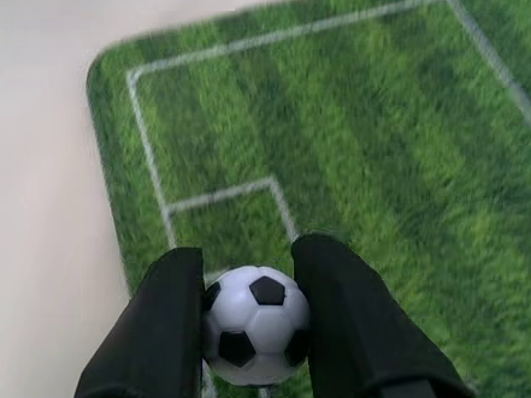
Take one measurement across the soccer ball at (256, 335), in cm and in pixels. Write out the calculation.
True span ≈ 2.1 cm
Edge pixels: (256, 266), (256, 386)
Span in the image = 386 - 266 = 120 px
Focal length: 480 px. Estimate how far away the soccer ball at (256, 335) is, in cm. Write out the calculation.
Depth = focal length * true span / span in the image = 480 * 2.1 / 120 = 8.4 cm
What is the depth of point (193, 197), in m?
0.138
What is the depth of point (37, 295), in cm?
12.9
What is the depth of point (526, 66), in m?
0.149
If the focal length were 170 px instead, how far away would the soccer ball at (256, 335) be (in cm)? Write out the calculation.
Depth = focal length * true span / span in the image = 170 * 2.1 / 120 = 3.0 cm
